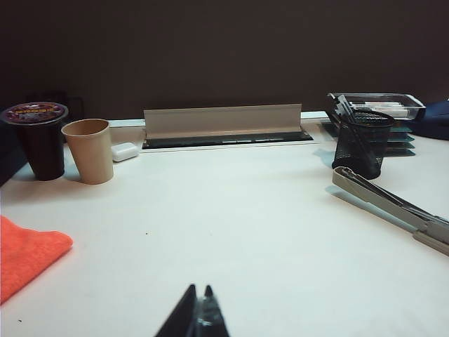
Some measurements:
The distance separating the orange cloth near [24, 253] from the fingertips is 356 mm.
